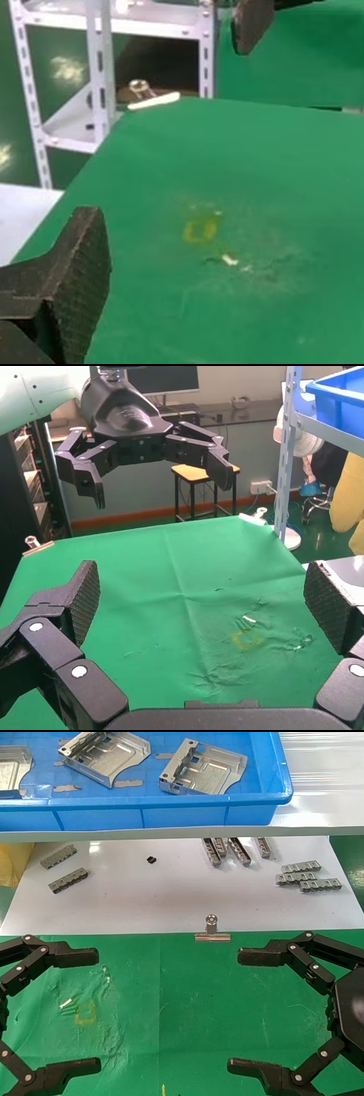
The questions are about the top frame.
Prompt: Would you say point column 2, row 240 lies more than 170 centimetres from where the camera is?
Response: nope

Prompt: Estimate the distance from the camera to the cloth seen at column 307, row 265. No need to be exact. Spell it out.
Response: sixty centimetres

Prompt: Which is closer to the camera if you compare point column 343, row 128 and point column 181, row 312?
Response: point column 181, row 312

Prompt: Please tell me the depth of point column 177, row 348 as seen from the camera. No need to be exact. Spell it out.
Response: fifty-three centimetres

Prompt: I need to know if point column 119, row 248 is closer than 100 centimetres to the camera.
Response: yep

